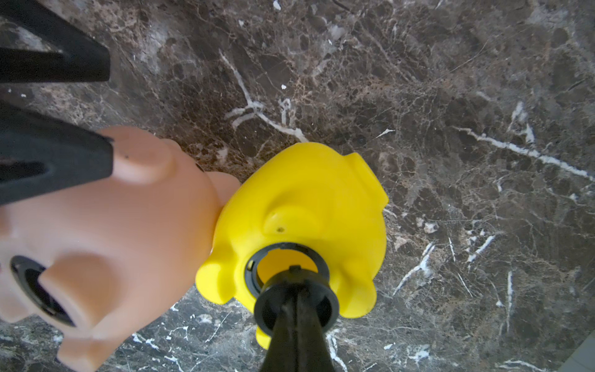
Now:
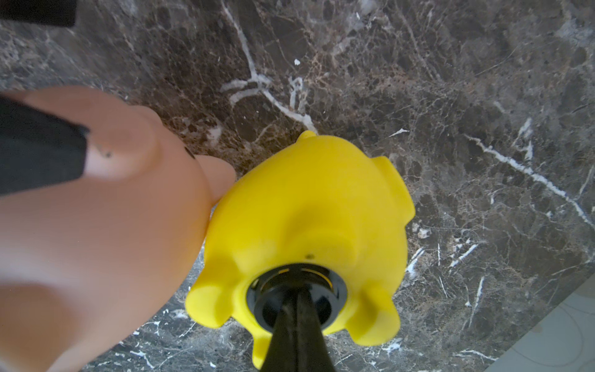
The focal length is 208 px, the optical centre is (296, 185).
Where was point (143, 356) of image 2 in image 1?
[175, 361]
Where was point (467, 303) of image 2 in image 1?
[498, 303]
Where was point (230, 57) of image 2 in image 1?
[229, 92]
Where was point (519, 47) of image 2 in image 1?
[491, 40]
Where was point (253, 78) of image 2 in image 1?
[249, 105]
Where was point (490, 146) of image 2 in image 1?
[483, 134]
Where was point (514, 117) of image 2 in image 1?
[503, 103]
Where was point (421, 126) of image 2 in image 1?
[406, 124]
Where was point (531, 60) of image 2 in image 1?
[506, 49]
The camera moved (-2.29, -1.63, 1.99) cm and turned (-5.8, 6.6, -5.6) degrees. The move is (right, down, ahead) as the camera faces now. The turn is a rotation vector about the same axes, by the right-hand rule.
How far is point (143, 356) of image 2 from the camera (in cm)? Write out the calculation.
Match in image 1: (175, 361)
Lens distortion: small, but non-square pixels can throw off triangulation
Depth ≈ 20.7 cm
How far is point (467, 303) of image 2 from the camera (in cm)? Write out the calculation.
Match in image 1: (498, 303)
Lens distortion: small, but non-square pixels can throw off triangulation
Depth ≈ 27.5 cm
